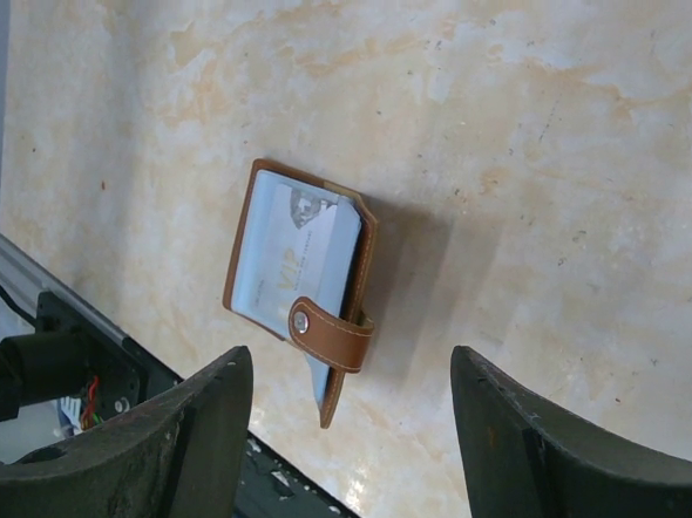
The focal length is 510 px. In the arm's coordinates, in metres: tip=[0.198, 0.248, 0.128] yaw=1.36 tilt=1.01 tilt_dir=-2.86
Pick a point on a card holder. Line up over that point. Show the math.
Card holder: at (332, 339)
Spot straight below the gripper: (501, 322)
Gap right in the image ≈ -0.045 m
Gap up in the image ≈ -0.005 m
Image right, in the arm's axes = (cos(yaw), sin(yaw)) = (cos(1.36), sin(1.36)) = (0.209, 0.978)
Image up, in the arm's axes = (-sin(yaw), cos(yaw)) = (-0.978, 0.209)
Move = gap right × image right + gap up × image up = -0.045 × (0.209, 0.978) + (-0.005) × (-0.978, 0.209) = (-0.005, -0.045) m
New position = tip + move = (0.198, 0.248) + (-0.005, -0.045) = (0.193, 0.203) m
Distance to move = √((-0.005)² + (-0.045)²) = 0.045 m
Lined up to begin with (within 0.02 m)? 0.045 ≥ 0.02, so no
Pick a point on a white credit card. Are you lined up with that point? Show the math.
White credit card: at (304, 219)
Spot straight below the gripper: (501, 322)
Gap right in the image ≈ -0.116 m
Gap up in the image ≈ 0.054 m
Image right, in the arm's axes = (cos(yaw), sin(yaw)) = (cos(1.36), sin(1.36)) = (0.209, 0.978)
Image up, in the arm's axes = (-sin(yaw), cos(yaw)) = (-0.978, 0.209)
Move = gap right × image right + gap up × image up = -0.116 × (0.209, 0.978) + 0.054 × (-0.978, 0.209) = (-0.077, -0.102) m
New position = tip + move = (0.198, 0.248) + (-0.077, -0.102) = (0.121, 0.146) m
Distance to move = √((-0.077)² + (-0.102)²) = 0.128 m
Lined up (within 0.02 m)? 0.128 ≥ 0.02, so no
